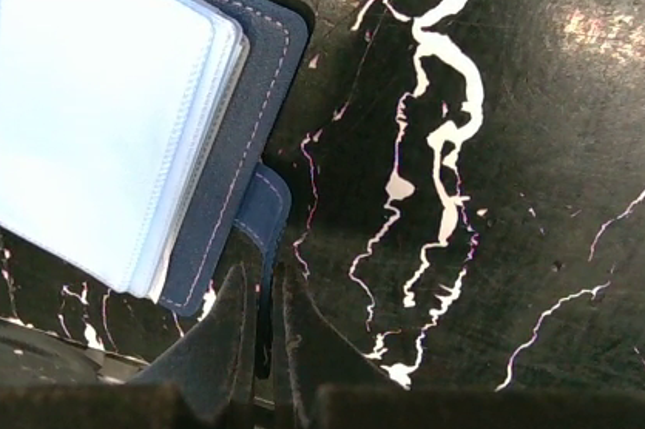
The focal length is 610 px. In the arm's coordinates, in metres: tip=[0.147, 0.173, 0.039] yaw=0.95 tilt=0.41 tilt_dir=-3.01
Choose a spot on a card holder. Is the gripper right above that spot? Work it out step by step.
Card holder: at (48, 70)
Going straight down, the gripper lands at: (297, 218)
Offset right in the image ≈ -0.062 m
Offset up in the image ≈ 0.043 m
Image right, in the arm's axes = (cos(yaw), sin(yaw)) = (cos(0.95), sin(0.95)) = (0.582, 0.813)
Image up, in the arm's axes = (-sin(yaw), cos(yaw)) = (-0.813, 0.582)
Move = offset right * image right + offset up * image up = -0.062 * (0.582, 0.813) + 0.043 * (-0.813, 0.582) = (-0.071, -0.025) m
Goal = tip + move = (0.147, 0.173) + (-0.071, -0.025) = (0.076, 0.148) m
Length of the move = sqrt((-0.071)^2 + (-0.025)^2) = 0.075 m
Lined up (within 0.02 m)? 0.075 >= 0.02, so no
